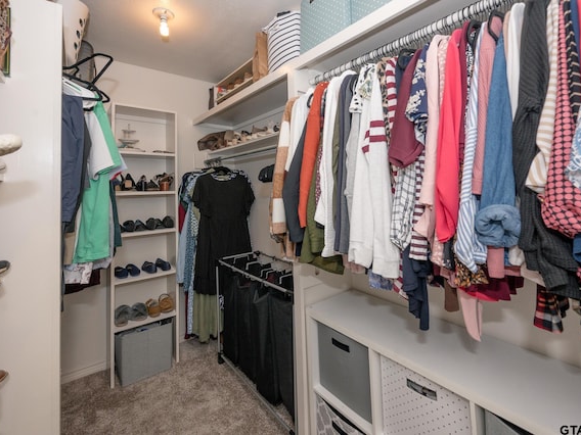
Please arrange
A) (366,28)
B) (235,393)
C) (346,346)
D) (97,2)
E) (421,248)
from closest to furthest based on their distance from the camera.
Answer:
(421,248) < (366,28) < (346,346) < (97,2) < (235,393)

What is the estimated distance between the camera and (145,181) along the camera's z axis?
7.66 ft

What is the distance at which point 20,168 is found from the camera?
0.85 m

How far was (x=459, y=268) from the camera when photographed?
73 centimetres

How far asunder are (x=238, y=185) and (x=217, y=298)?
967 mm

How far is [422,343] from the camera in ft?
3.69

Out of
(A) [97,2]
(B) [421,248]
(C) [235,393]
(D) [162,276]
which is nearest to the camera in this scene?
(B) [421,248]

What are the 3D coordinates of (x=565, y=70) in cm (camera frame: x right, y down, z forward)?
(55, -29, 57)

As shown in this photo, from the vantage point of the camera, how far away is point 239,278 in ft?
6.79

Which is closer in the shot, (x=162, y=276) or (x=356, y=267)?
(x=356, y=267)

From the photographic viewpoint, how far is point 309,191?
1.09 metres

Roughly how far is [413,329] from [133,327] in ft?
6.49

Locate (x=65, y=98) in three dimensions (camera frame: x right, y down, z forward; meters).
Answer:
(-0.90, -0.48, 1.10)

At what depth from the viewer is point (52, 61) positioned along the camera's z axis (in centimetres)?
89

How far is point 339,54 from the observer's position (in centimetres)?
131

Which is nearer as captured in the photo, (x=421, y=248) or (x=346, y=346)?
(x=421, y=248)

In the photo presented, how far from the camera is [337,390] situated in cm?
133

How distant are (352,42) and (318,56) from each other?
0.17 m

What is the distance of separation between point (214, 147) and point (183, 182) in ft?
1.39

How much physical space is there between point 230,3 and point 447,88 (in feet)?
4.88

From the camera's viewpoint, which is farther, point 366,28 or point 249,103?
point 249,103

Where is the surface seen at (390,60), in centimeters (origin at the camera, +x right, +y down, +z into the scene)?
(33, -52, 93)

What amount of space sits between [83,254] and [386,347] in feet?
4.44
